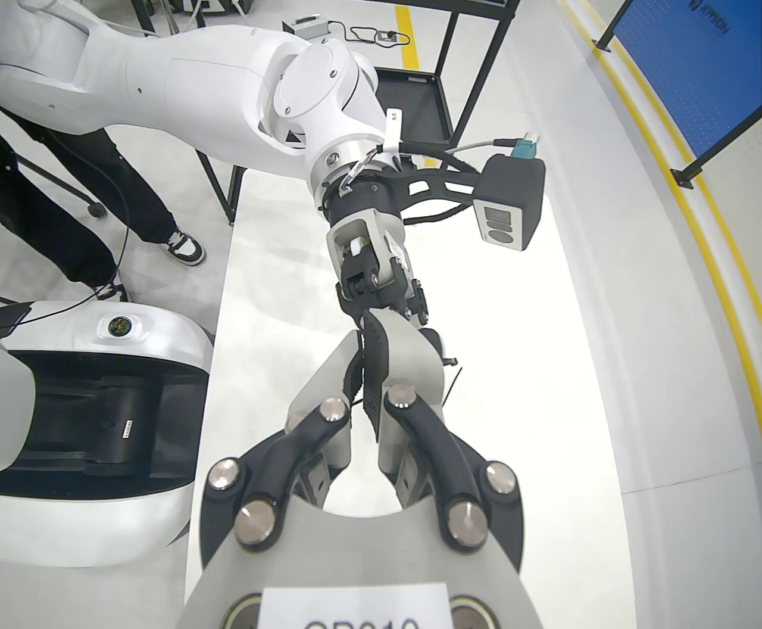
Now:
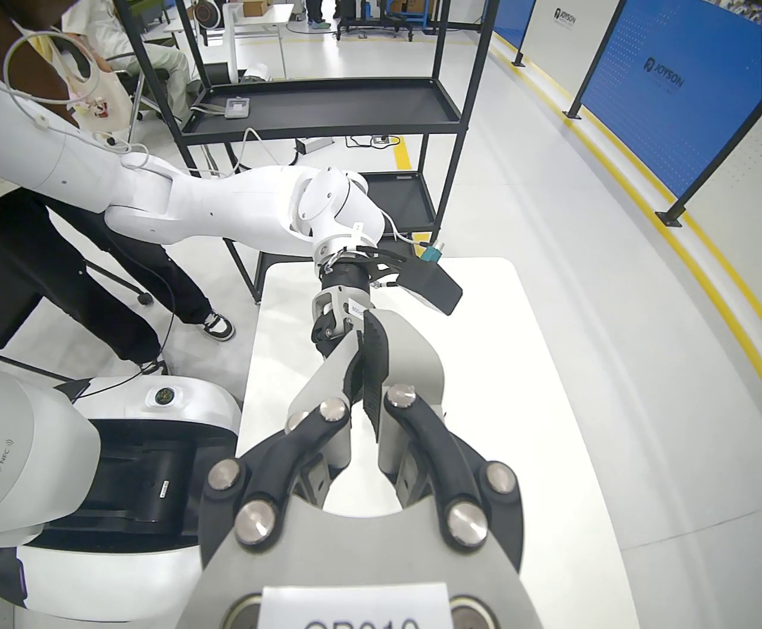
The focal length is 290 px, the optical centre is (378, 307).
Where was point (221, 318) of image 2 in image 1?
[189, 238]
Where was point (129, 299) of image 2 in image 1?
[77, 210]
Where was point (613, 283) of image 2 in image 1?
[617, 238]
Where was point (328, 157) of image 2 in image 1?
[320, 52]
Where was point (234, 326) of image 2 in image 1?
[205, 249]
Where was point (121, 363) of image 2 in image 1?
[72, 285]
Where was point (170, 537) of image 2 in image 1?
[137, 479]
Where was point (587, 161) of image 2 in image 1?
[611, 100]
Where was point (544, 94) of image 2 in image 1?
[575, 16]
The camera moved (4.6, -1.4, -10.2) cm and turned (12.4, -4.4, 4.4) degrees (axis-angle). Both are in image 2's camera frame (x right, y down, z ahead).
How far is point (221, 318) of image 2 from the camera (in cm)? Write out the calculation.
In image 1: (189, 238)
Lens distortion: small
With the camera's turn undone = (189, 238) rotated by (-12.4, 4.4, -4.4) degrees = (221, 316)
Shift in y = 316 − 318 = -2 px, too small to triangulate
Estimated depth ≈ 108.4 cm
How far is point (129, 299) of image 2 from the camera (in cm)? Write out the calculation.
In image 1: (77, 210)
Lens distortion: too large to triangulate
Estimated depth ≈ 115.9 cm
